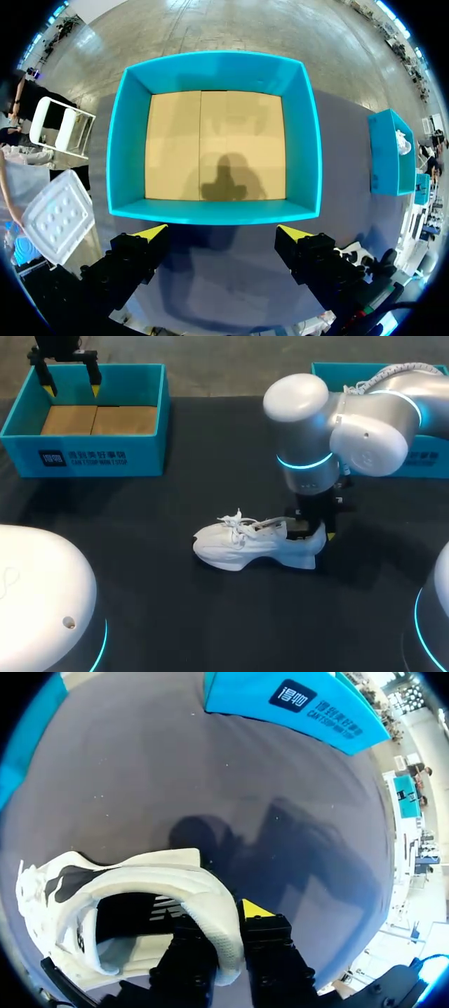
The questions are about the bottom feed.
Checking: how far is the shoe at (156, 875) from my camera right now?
3.2 inches.
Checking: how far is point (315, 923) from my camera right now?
8.0 inches.
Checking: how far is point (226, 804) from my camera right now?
6.9 inches.
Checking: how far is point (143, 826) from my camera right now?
6.0 inches.
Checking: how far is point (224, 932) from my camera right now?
2.6 inches.
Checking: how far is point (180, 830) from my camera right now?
6.4 inches.
